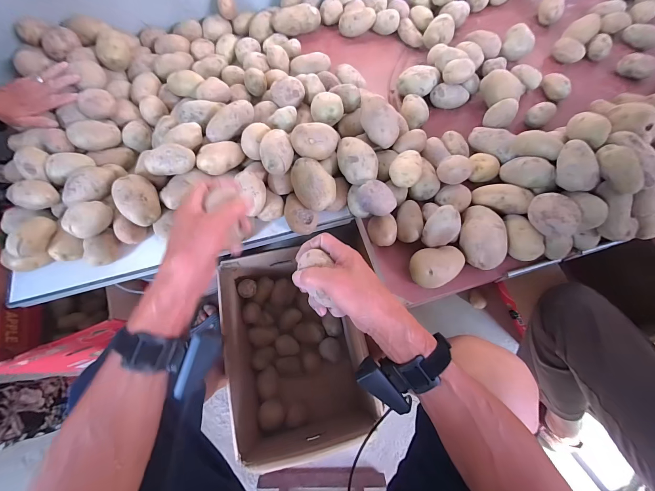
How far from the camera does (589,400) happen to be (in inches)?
21.79

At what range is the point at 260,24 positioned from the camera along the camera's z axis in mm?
679

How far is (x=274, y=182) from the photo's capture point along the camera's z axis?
0.505m

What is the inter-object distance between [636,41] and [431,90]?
1.841ft

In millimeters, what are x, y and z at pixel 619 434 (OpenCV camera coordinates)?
(508, 330, 515)

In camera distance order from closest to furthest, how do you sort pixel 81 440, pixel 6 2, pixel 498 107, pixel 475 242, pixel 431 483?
pixel 81 440, pixel 431 483, pixel 475 242, pixel 498 107, pixel 6 2

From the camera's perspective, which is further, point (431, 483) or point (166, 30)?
point (166, 30)

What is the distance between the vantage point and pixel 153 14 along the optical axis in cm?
69.7

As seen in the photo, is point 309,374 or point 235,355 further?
point 309,374

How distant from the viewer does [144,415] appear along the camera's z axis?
290 millimetres

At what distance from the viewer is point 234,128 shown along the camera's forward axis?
1.708 ft

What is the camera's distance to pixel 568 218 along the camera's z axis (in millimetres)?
433

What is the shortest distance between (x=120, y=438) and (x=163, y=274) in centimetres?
15.4

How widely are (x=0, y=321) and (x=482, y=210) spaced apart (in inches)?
39.53

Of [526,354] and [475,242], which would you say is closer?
[475,242]

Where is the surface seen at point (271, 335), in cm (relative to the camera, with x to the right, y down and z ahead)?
(-15.2, 24.4, 80.0)

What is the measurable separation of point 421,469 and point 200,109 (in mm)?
647

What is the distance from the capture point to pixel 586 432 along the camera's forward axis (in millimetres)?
733

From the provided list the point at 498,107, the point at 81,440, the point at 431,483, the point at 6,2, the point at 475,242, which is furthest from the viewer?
the point at 6,2

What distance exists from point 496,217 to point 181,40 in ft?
2.431

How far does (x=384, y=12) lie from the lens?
687 millimetres

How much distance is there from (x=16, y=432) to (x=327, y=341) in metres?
0.615

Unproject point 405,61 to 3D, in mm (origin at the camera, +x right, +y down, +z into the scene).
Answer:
(183, -431, 697)
